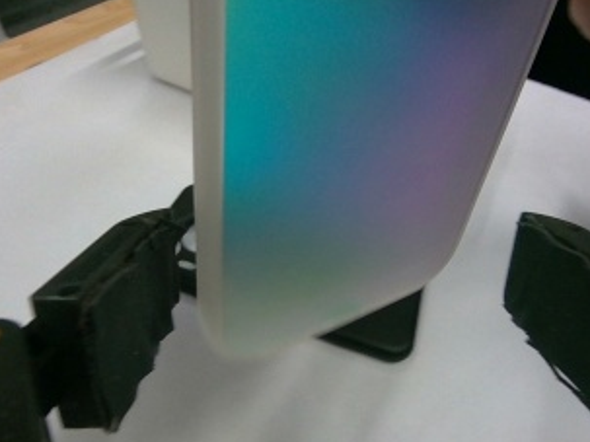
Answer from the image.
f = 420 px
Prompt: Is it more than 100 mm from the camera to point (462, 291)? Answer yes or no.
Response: Yes

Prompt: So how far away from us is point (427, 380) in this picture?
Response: 217 mm

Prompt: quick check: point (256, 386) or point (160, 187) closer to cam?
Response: Point (256, 386)

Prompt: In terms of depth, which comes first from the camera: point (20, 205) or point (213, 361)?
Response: Point (213, 361)

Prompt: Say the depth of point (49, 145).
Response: 312 mm

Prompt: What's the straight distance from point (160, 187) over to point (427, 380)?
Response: 206 mm

